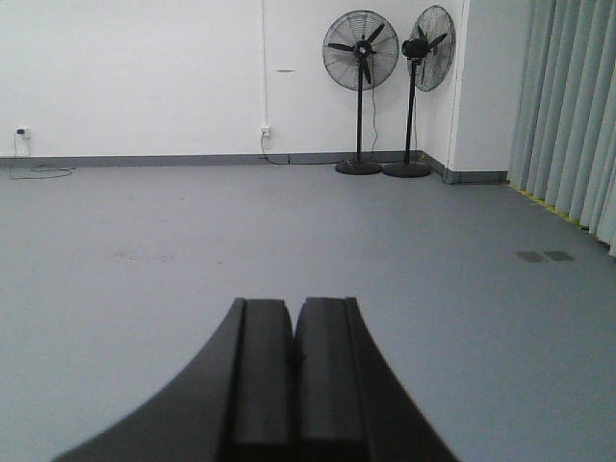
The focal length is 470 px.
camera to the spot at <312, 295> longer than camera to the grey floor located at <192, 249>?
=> nope
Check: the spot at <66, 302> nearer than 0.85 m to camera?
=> nope
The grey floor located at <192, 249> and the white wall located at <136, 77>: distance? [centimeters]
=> around 215.3 cm
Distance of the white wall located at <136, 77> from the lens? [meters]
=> around 3.953 m
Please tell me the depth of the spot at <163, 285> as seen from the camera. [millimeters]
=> around 2079 mm
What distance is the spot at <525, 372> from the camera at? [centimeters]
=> around 150.6 cm
